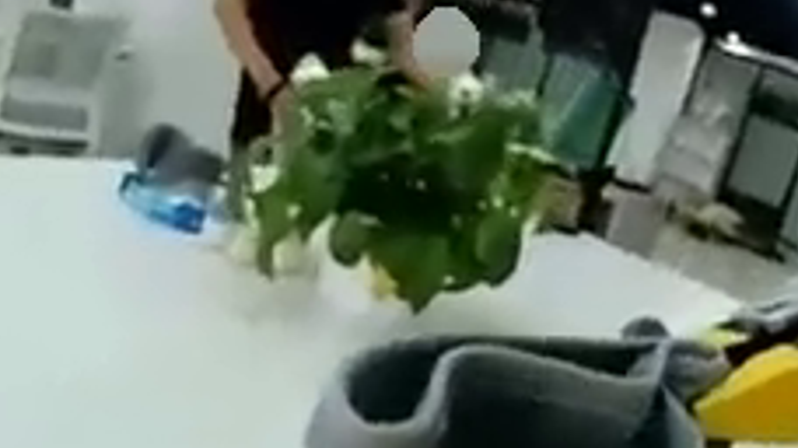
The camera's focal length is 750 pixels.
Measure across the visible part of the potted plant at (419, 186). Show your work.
Actual span ≈ 36.3 cm
Opposite edges: (252, 147), (534, 214)
Apparent span = √((534 − 252)² + (214 − 147)²) = 290 px
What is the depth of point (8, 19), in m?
2.555
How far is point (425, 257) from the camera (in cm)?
79.2
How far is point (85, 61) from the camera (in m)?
2.710
